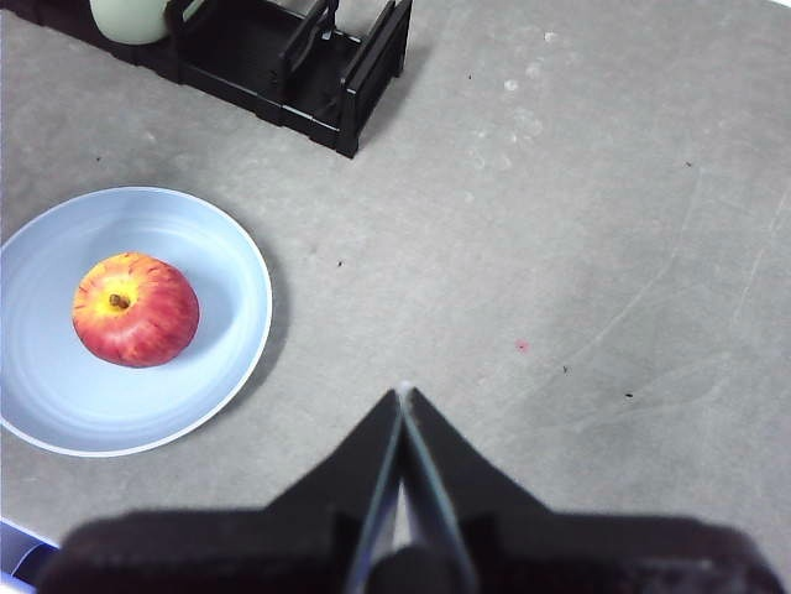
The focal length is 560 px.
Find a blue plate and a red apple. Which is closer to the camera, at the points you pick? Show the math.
Blue plate: pixel (211, 265), depth ≈ 43.6 cm
Red apple: pixel (137, 311), depth ≈ 34.0 cm
Depths: 34.0 < 43.6
Answer: red apple
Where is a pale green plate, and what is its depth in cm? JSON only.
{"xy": [130, 19], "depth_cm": 42.3}
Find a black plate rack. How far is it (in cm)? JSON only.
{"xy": [310, 74], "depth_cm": 50.8}
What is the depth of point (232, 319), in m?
0.421
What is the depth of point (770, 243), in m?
0.511
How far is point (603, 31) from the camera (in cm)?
59.5
